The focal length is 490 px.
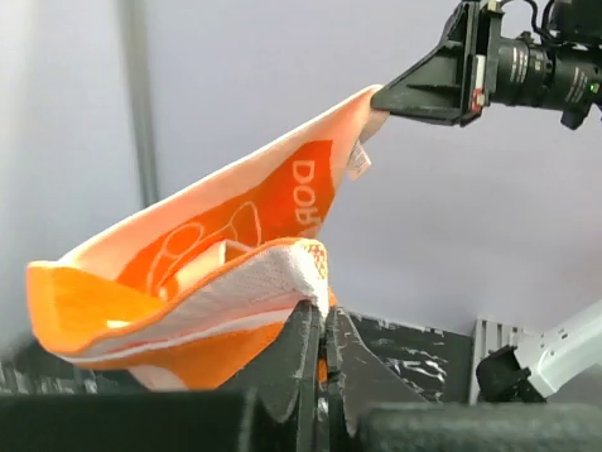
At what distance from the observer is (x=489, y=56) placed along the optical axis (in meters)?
0.43

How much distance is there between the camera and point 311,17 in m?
0.84

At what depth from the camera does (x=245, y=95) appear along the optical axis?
37.22 inches

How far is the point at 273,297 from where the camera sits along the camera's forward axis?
0.15 m

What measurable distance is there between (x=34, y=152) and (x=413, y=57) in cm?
62.4

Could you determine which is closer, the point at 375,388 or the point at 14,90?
the point at 375,388

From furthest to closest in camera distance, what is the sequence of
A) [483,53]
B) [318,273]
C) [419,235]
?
[419,235] → [483,53] → [318,273]

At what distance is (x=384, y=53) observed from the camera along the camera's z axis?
2.706ft

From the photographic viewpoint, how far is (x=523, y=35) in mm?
446

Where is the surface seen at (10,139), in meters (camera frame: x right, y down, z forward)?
(-0.428, -0.127, 0.759)

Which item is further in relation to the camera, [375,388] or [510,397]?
[510,397]

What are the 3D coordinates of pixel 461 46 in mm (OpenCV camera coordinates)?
(144, -161, 442)

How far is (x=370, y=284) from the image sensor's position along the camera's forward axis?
3.312 feet

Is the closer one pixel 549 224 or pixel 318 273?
pixel 318 273

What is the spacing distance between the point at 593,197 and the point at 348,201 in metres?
0.43

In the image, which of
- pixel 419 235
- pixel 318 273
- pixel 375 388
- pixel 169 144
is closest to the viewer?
pixel 375 388

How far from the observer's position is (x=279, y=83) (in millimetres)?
913

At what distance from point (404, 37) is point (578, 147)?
13.09 inches

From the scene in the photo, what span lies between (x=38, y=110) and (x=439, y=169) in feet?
2.17

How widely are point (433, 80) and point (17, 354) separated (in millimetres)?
758

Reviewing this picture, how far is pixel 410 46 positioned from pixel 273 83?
256mm

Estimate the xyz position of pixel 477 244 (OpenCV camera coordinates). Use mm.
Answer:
(331, 34, 901)

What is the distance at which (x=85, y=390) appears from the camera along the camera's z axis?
2.428ft
